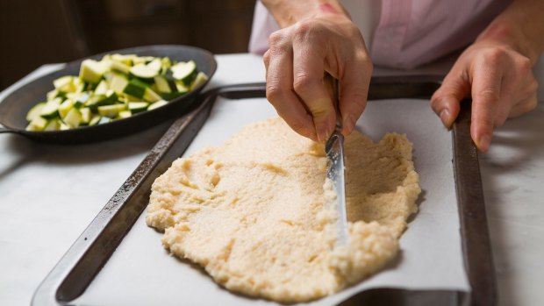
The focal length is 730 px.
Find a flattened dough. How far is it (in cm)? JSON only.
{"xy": [285, 210], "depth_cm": 68.8}
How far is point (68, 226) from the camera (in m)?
0.73
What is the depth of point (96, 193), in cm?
78.6
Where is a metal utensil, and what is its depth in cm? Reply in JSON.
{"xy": [337, 167], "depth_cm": 68.9}
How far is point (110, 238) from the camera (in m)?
0.67
